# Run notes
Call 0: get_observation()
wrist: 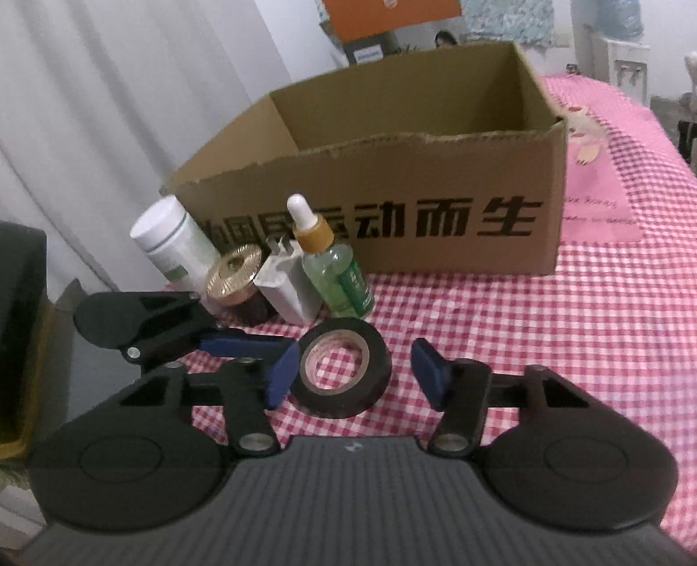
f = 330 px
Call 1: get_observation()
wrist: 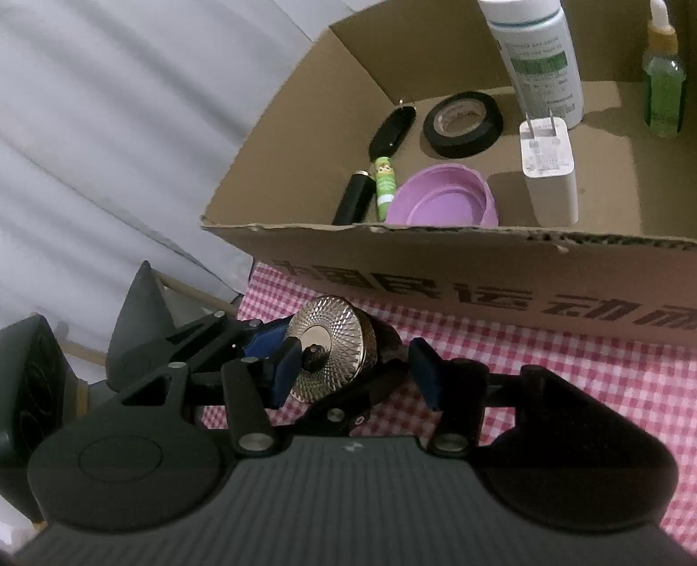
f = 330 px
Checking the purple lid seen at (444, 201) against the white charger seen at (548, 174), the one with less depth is the white charger.
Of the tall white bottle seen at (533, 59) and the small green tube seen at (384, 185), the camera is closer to the tall white bottle.
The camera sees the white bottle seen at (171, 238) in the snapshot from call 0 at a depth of 23 cm.
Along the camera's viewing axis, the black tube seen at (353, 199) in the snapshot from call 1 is 26 cm out.
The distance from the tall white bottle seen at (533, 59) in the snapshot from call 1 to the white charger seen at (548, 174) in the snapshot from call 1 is 8 cm.
